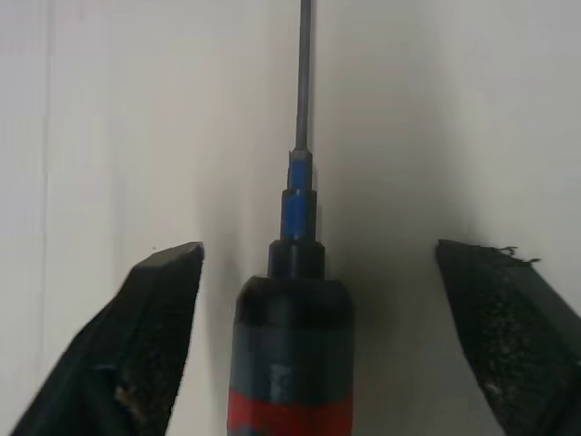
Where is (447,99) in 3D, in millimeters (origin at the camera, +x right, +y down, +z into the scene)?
(45, -34, 104)

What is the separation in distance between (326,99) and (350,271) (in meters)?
0.054

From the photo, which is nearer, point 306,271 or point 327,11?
point 306,271

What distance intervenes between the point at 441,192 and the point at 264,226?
5.6 centimetres

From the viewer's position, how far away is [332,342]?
0.083m

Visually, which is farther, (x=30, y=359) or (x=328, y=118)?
(x=30, y=359)

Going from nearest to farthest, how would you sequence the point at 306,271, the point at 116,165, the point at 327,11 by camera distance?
the point at 306,271
the point at 327,11
the point at 116,165

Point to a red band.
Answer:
(309, 419)

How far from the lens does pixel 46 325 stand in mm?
181

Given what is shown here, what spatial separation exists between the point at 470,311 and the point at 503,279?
15mm

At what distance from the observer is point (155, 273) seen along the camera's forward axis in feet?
0.244

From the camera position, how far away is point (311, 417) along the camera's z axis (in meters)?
0.077

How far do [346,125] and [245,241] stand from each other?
0.050 meters

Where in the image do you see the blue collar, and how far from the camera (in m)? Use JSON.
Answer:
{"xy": [298, 205], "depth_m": 0.095}

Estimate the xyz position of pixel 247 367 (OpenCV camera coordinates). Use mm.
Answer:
(-10, 34, 82)

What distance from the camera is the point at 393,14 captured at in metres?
0.111

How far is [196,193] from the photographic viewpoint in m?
0.138

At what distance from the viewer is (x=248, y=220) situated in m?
0.125

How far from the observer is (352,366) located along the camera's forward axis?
3.41 inches
